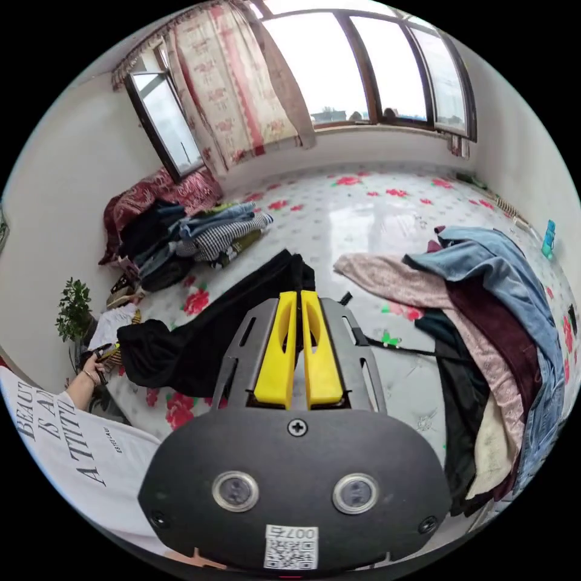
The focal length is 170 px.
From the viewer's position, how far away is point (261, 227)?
26.04 inches

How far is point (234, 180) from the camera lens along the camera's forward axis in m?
1.283

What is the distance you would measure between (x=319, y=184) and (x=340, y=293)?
0.866 metres

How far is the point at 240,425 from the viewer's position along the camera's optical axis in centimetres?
4.4

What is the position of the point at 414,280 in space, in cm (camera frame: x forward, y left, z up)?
(36.4, -31.4, 3.9)

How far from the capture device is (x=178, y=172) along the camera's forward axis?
0.952 metres

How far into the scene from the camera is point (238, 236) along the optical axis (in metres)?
0.593

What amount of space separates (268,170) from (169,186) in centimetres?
83.0

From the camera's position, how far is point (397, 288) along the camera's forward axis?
375 mm

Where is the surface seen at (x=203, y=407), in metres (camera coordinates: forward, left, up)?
(0.318, 0.206, -0.260)

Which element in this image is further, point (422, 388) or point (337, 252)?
point (337, 252)

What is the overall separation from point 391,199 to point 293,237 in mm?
542

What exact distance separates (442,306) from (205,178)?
1.789 meters

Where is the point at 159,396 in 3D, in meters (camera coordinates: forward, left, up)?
(0.356, 0.386, -0.295)

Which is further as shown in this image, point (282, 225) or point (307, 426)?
point (282, 225)

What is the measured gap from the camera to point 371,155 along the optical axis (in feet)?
3.149

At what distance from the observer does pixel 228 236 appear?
0.559m

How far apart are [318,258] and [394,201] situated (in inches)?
21.60

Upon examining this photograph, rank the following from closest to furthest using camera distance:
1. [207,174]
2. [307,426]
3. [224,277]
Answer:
[307,426], [224,277], [207,174]

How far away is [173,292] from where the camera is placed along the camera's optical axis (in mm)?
652

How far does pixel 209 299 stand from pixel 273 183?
112.4 centimetres

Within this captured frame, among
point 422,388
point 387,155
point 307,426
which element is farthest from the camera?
point 387,155

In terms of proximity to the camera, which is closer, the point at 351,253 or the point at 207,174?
the point at 351,253
